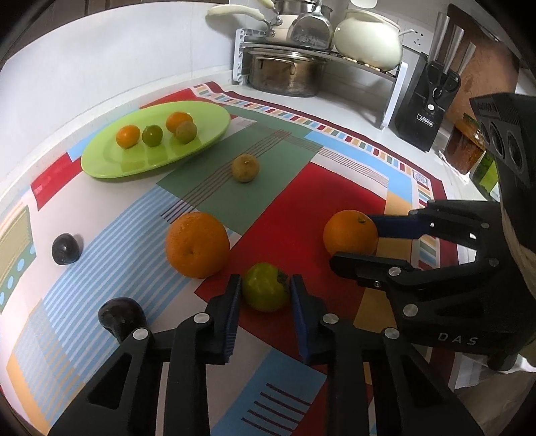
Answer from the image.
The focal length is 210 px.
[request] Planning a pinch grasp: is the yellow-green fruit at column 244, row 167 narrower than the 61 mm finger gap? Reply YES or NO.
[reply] YES
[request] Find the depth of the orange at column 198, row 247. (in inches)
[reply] 4.3 in
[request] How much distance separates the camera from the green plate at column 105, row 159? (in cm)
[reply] 19.1 cm
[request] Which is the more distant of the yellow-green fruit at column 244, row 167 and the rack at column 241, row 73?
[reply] the rack
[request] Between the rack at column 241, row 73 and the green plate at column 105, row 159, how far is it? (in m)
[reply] 0.421 m
